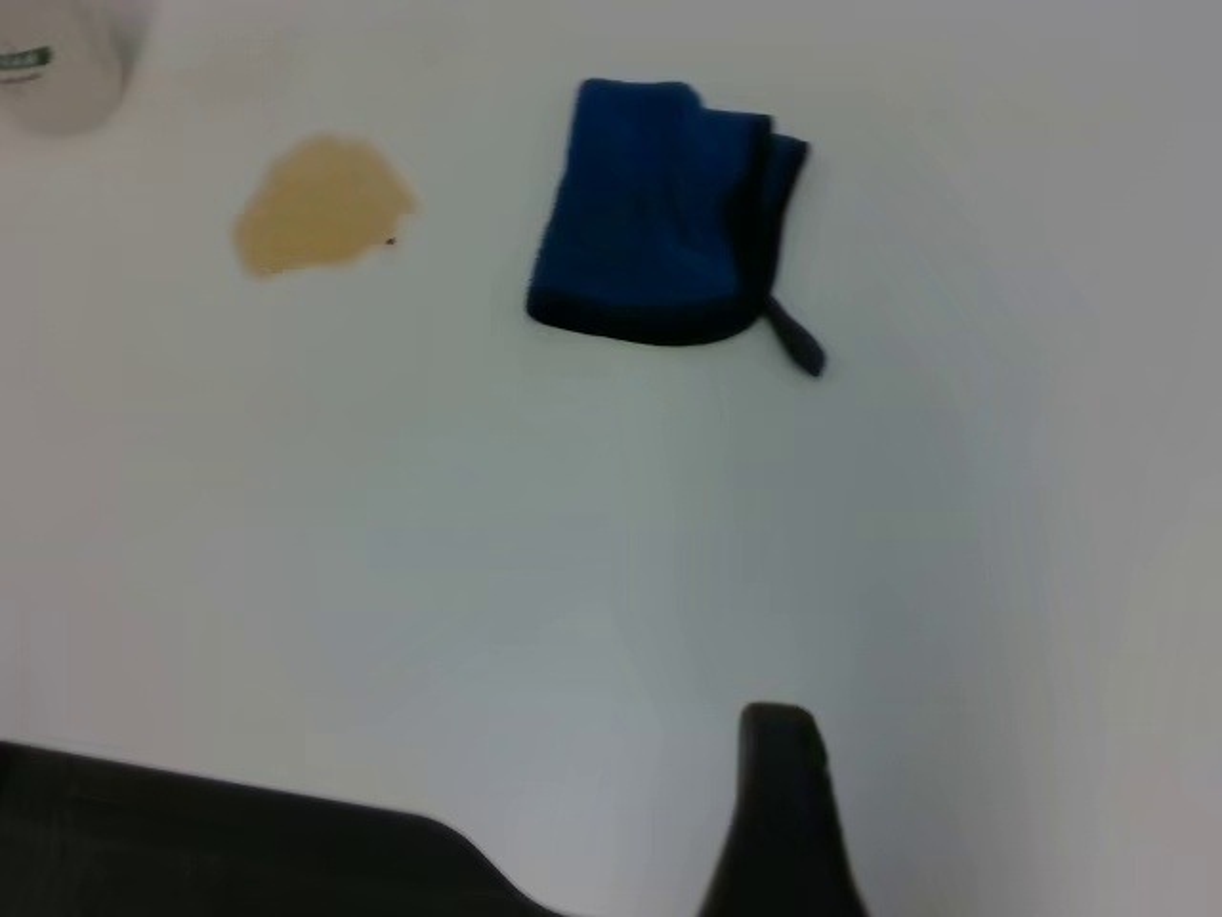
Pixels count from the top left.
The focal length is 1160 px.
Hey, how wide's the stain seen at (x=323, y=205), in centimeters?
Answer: Approx. 8.0 cm
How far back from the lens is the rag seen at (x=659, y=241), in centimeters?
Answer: Approx. 51.4 cm
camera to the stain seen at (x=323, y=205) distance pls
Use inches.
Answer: Approx. 21.2 in
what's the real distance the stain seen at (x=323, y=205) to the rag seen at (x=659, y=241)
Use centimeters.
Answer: Approx. 15.7 cm
